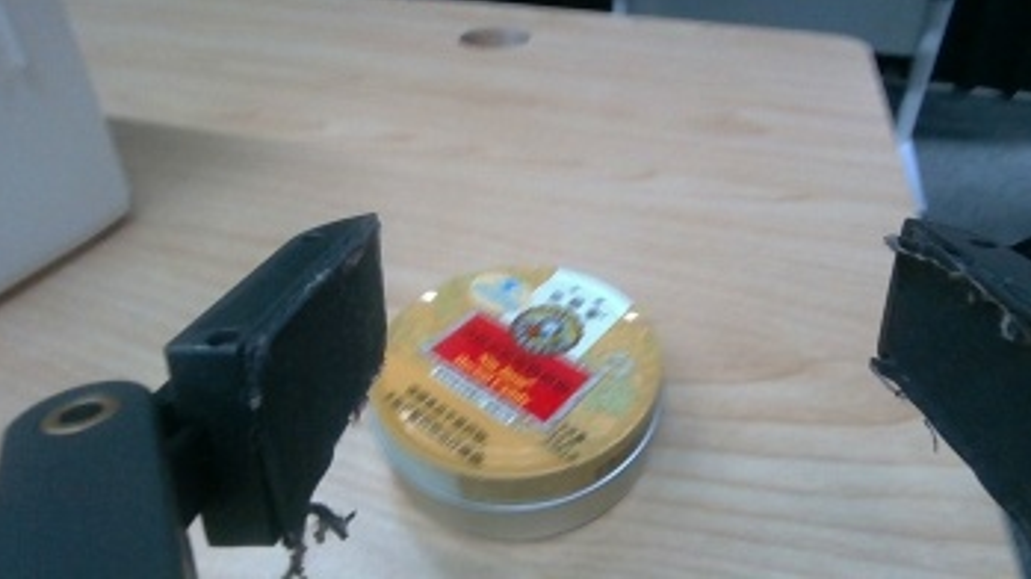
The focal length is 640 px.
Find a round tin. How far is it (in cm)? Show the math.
Position in the image: (515, 394)
Edges: (373, 403), (657, 403)
Apparent size = 657 - 373 = 284 px
True size ≈ 6.4 cm
Depth = focal length * true size / apparent size = 640 * 6.4 / 284 = 14.4 cm
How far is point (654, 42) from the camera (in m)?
0.445
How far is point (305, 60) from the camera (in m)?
0.402
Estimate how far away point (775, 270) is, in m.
0.228
